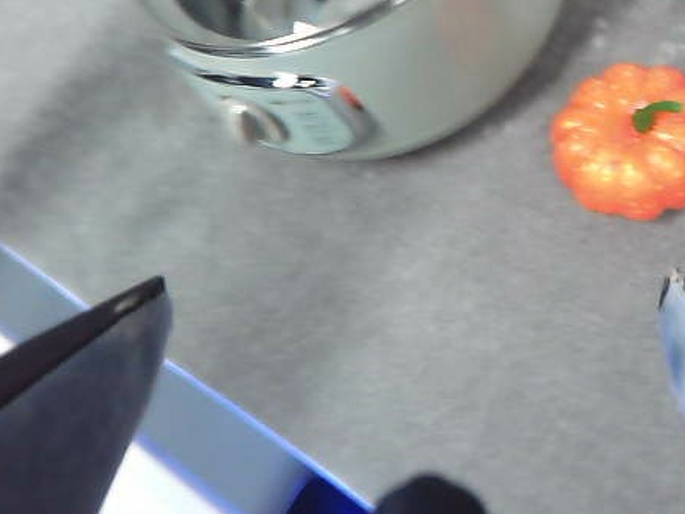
Can you say whether moving the gripper left would take it toward the pumpkin?
1. Yes 2. No
2
gripper needs to line up with the pot at pixel x=390, y=55. which way should it move sideways, left or right?
1. right 2. left
2
Against the pot at pixel x=390, y=55, is the pumpkin down or up in the picture?
1. up 2. down
2
Will moving the gripper forward by 32 centimetres overshoot the pumpkin at the fingertips?
1. No 2. Yes
2
